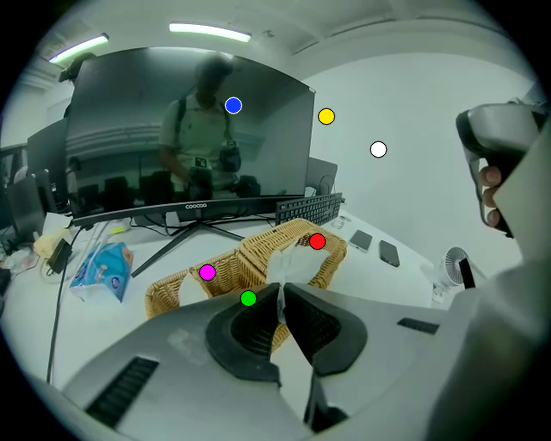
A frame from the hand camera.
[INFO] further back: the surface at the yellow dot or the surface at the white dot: The surface at the yellow dot
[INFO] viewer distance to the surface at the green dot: 7.8 cm
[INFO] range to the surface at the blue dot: 21.0 cm
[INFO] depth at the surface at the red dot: 23.6 cm
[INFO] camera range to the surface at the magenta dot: 15.6 cm
